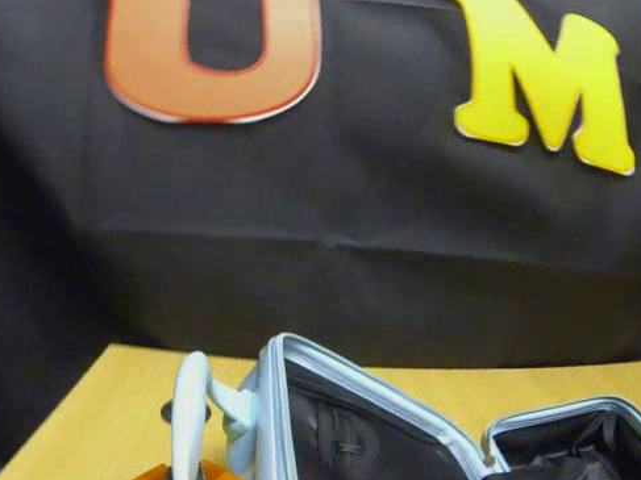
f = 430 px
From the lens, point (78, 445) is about 27.2 centimetres away.
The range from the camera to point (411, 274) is 51.7 centimetres.
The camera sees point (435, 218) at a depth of 50.8 centimetres.
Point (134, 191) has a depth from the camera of 46.0 centimetres.
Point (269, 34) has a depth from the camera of 45.4 centimetres.
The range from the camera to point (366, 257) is 50.6 centimetres.
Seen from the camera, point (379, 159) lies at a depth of 49.0 centimetres.
